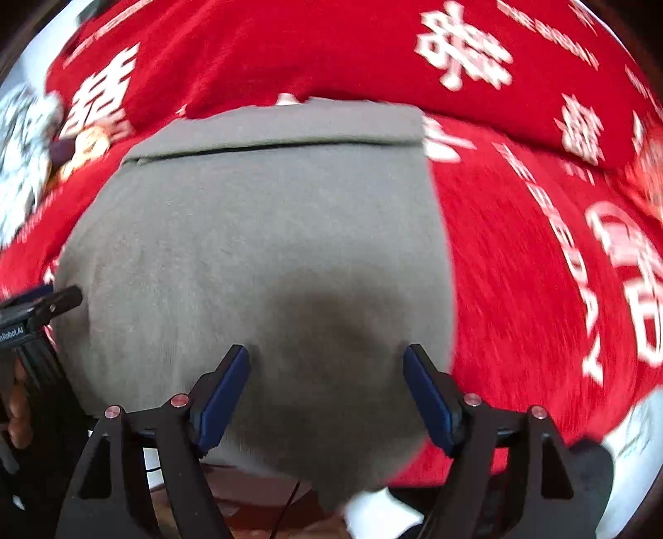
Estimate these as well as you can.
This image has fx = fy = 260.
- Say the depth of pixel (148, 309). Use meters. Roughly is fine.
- About 0.16 m
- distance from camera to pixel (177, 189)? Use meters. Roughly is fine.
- About 0.22 m
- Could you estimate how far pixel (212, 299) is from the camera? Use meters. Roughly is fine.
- About 0.15 m
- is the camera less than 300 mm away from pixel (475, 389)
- Yes
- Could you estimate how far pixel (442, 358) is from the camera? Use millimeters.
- About 125 mm
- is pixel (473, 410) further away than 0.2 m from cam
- No
